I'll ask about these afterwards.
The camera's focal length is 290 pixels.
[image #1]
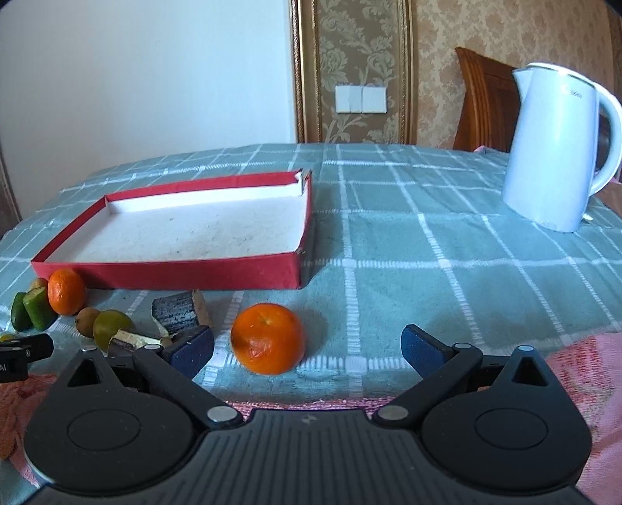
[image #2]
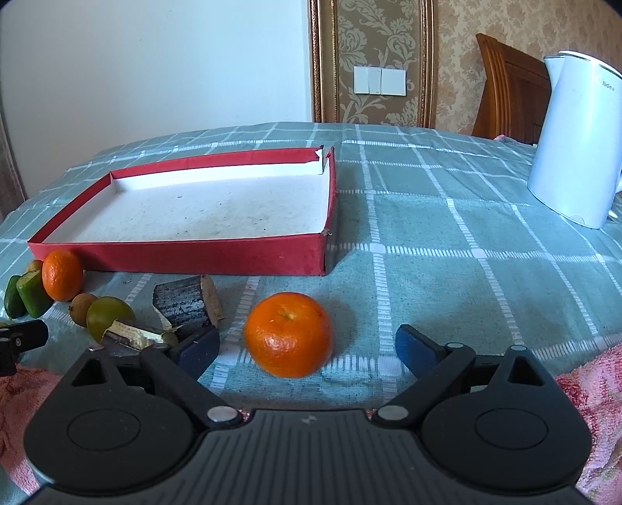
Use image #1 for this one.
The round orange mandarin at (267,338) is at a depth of 15 centimeters.
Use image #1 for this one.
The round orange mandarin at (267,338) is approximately 4 centimeters in width.
